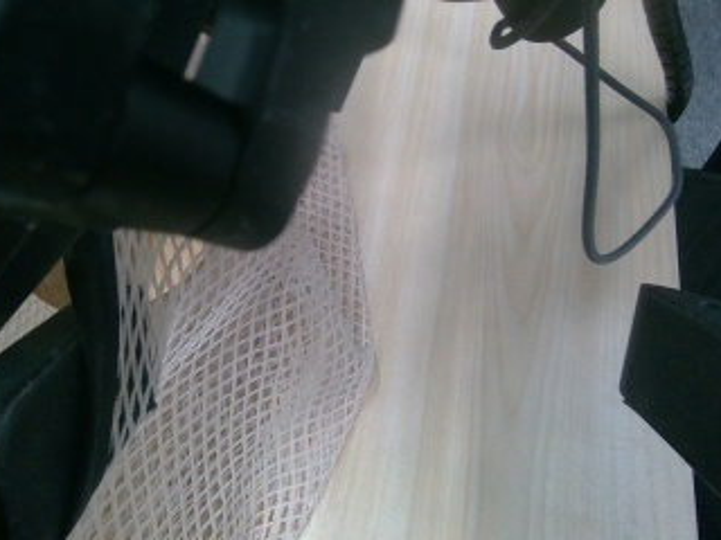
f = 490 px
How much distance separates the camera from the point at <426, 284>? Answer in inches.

9.2in

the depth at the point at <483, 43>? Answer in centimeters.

29.4cm

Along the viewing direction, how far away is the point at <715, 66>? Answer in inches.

35.6in

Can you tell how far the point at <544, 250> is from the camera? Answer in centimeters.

24.1cm

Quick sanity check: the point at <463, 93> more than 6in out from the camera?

yes

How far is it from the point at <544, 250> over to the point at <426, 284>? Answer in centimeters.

6.0cm

